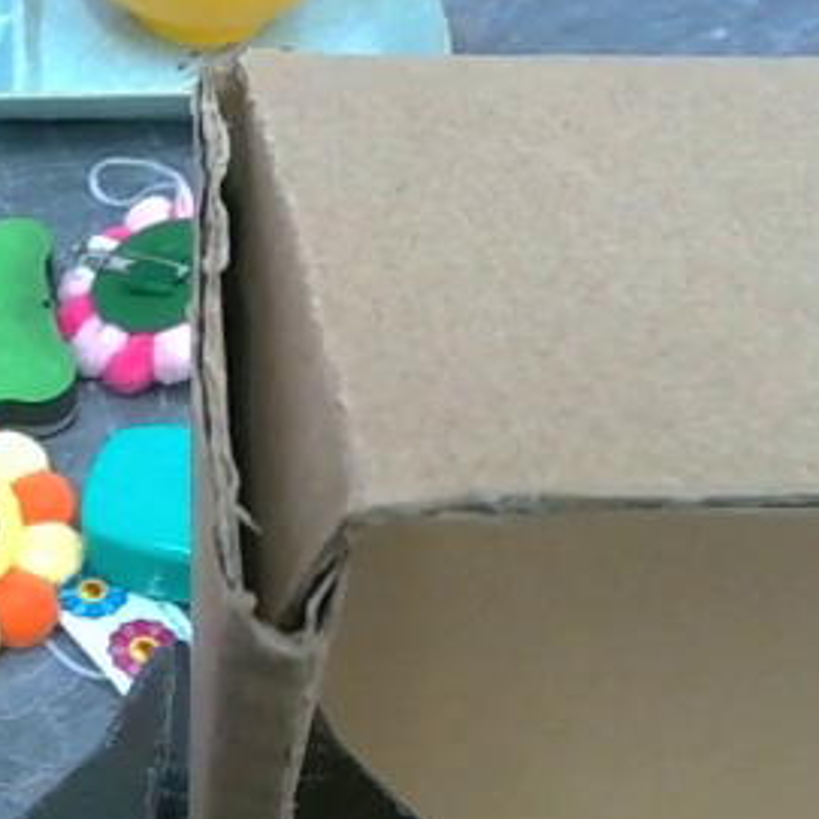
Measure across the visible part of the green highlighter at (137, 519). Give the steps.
Physical span: about 4.2 cm
Edges: (137, 427), (137, 593)
Span in pixels = 593 - 427 = 166 px
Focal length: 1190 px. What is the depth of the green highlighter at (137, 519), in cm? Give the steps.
Distance = focal length * physical span / span in pixels = 1190 * 4.2 / 166 = 30.1 cm
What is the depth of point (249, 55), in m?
0.10
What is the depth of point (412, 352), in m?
0.07
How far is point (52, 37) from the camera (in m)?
0.42
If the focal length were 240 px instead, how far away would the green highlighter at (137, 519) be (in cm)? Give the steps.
Distance = focal length * physical span / span in pixels = 240 * 4.2 / 166 = 6.1 cm
